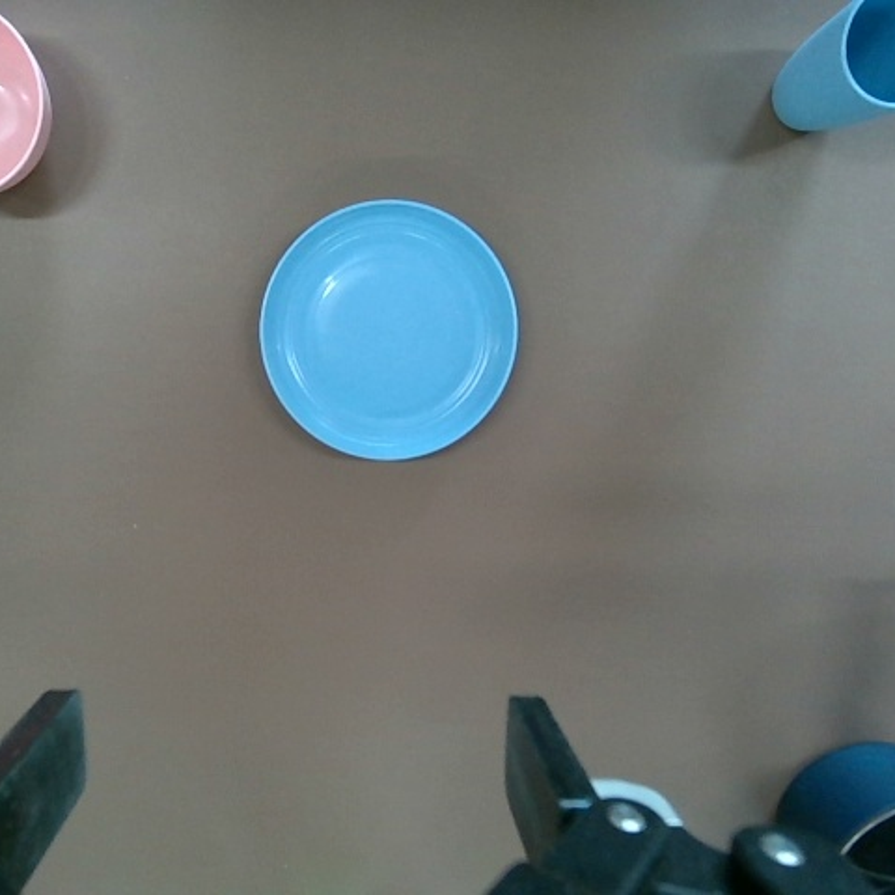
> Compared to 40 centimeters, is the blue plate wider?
no
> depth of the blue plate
~57.6 centimeters
